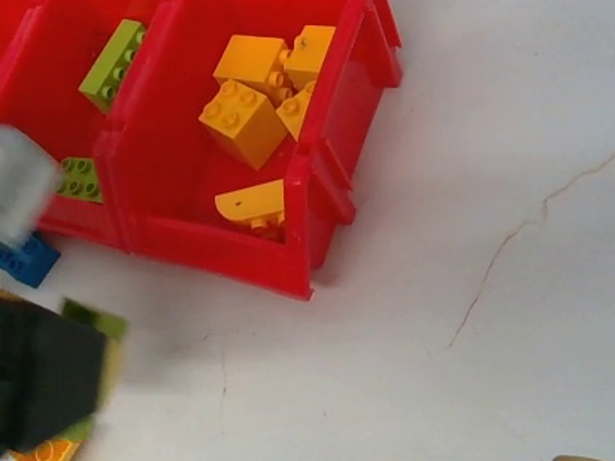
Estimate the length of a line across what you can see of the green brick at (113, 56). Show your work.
Real size: about 6.6 cm
Edge pixels: (93, 102), (130, 21)
Apparent size = sqrt((130 - 93)^2 + (102 - 21)^2) = 89 px
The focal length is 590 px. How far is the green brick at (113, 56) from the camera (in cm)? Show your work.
Distance from the camera = focal length * real size / apparent size = 590 * 6.6 / 89 = 43.8 cm
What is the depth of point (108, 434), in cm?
35.2
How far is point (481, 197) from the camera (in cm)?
30.2
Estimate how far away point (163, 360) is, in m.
0.352
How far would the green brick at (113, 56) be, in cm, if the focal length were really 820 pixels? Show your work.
Distance from the camera = focal length * real size / apparent size = 820 * 6.6 / 89 = 60.8 cm
